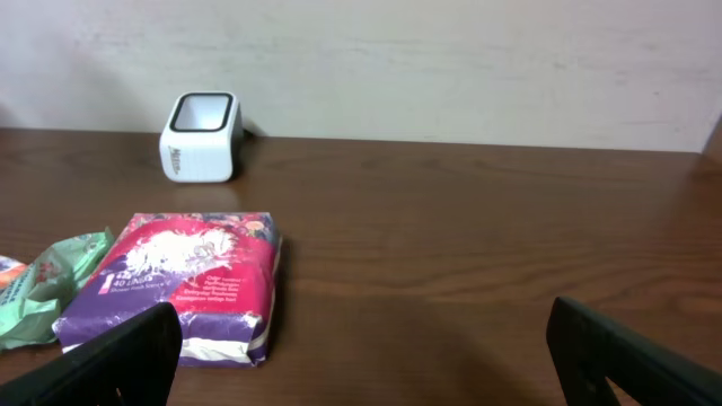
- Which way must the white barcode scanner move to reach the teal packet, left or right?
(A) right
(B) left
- B
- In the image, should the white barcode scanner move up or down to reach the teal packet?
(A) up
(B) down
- B
